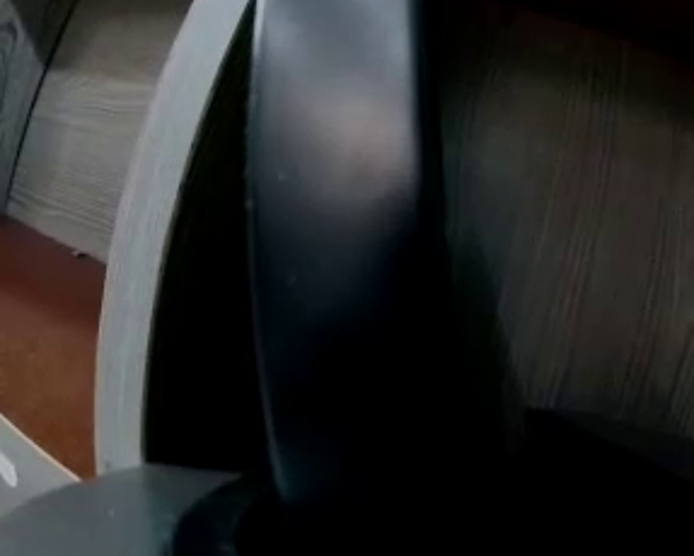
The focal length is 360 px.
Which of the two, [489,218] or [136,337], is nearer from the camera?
[136,337]

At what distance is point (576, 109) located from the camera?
0.14 meters

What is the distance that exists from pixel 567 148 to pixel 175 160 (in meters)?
0.17

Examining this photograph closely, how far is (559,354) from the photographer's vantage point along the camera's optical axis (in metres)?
0.15

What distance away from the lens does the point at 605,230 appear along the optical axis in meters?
0.14

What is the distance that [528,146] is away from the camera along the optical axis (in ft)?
0.50

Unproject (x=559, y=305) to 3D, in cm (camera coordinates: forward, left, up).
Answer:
(15.3, -9.9, -1.5)

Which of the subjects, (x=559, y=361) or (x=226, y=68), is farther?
(x=559, y=361)

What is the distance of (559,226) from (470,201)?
0.05 metres

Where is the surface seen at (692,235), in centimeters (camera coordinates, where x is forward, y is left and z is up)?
(13.1, -17.3, 1.8)

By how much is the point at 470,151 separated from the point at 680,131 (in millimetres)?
119

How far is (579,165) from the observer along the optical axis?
0.15 m

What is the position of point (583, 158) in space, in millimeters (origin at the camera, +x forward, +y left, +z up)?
(146, -113, 58)

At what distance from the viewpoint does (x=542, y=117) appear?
0.492ft

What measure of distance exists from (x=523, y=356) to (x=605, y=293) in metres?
0.05

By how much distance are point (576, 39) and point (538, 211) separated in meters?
0.10

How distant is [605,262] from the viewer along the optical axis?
0.478 feet

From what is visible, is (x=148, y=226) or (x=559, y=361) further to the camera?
(x=559, y=361)

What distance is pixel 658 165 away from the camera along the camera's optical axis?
0.13 meters

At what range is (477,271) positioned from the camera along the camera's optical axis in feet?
0.53

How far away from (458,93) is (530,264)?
0.09m
